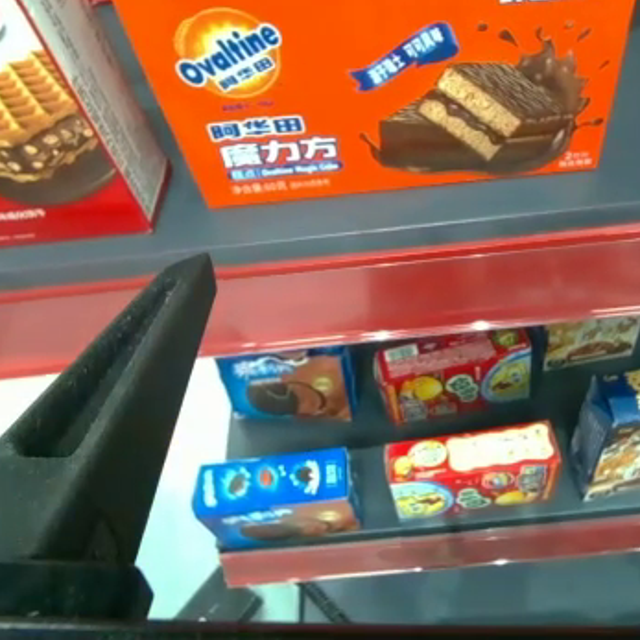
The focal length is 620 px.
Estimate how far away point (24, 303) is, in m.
0.26
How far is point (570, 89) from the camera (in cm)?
23.2
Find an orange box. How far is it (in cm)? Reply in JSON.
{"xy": [345, 85], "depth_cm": 22.5}
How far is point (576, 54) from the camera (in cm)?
22.0
